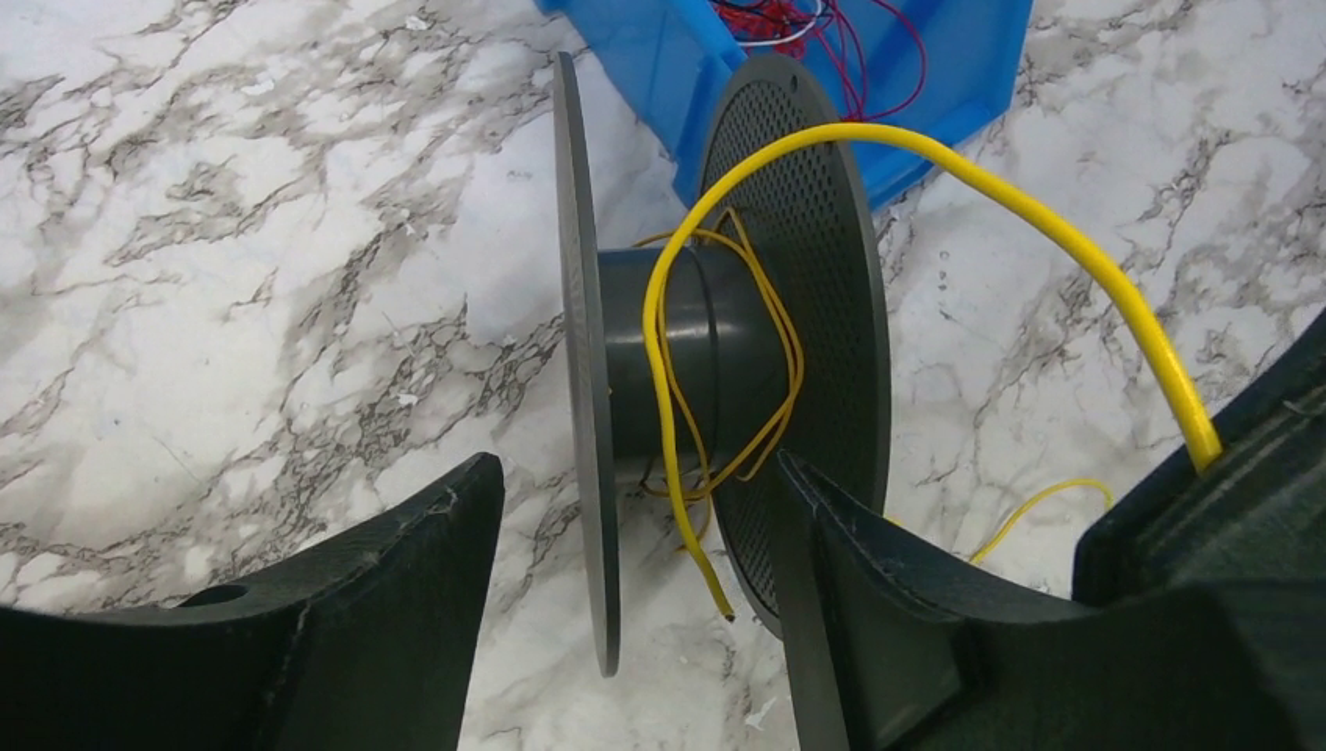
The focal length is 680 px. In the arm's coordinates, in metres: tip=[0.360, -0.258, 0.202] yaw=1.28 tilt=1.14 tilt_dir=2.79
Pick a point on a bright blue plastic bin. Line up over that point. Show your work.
Bright blue plastic bin: pixel (665, 47)
Where the gripper would land: (598, 520)
Error right in the picture ≈ 0.019 m
Error up in the picture ≈ 0.197 m
Picture right, in the arm's axes = (cos(yaw), sin(yaw)) = (cos(1.28), sin(1.28)) = (0.287, 0.958)
Picture up, in the arm's axes = (-sin(yaw), cos(yaw)) = (-0.958, 0.287)
Move = error right × picture right + error up × picture up = 0.019 × (0.287, 0.958) + 0.197 × (-0.958, 0.287) = (-0.183, 0.075) m
Goal = tip + move = (0.360, -0.258) + (-0.183, 0.075) = (0.177, -0.183) m
Distance to move = √((-0.183)² + 0.075²) = 0.198 m
Lined up already (within 0.02 m)? 0.198 ≥ 0.02, so no
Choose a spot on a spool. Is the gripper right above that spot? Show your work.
Spool: pixel (798, 202)
Where the gripper would land: (598, 520)
Error right in the picture ≈ 0.044 m
Error up in the picture ≈ 0.074 m
Picture right, in the arm's axes = (cos(yaw), sin(yaw)) = (cos(1.28), sin(1.28)) = (0.287, 0.958)
Picture up, in the arm's axes = (-sin(yaw), cos(yaw)) = (-0.958, 0.287)
Move = error right × picture right + error up × picture up = 0.044 × (0.287, 0.958) + 0.074 × (-0.958, 0.287) = (-0.058, 0.063) m
Goal = tip + move = (0.360, -0.258) + (-0.058, 0.063) = (0.302, -0.195) m
Distance to move = √((-0.058)² + 0.063²) = 0.086 m
Lined up (within 0.02 m)? 0.086 ≥ 0.02, so no
